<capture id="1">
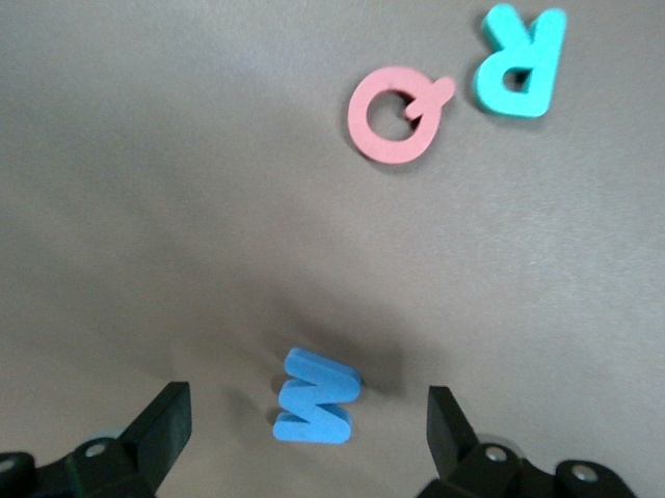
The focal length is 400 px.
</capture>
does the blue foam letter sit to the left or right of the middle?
Right.
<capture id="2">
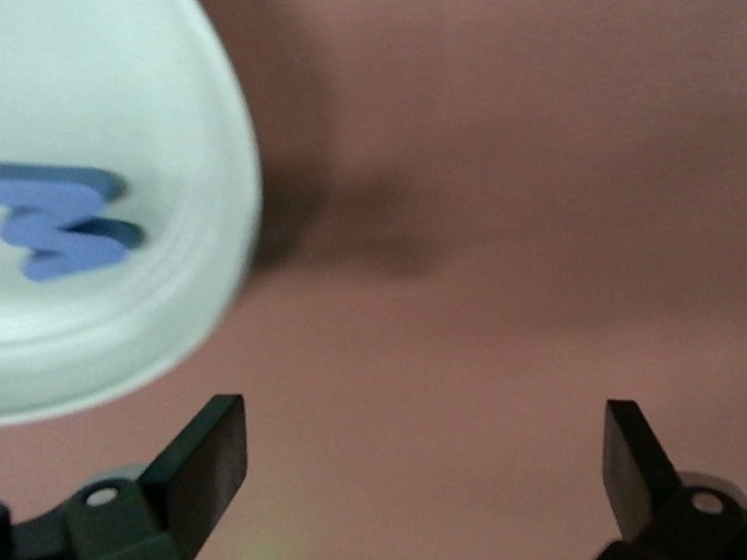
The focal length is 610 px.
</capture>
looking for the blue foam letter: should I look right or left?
Left.
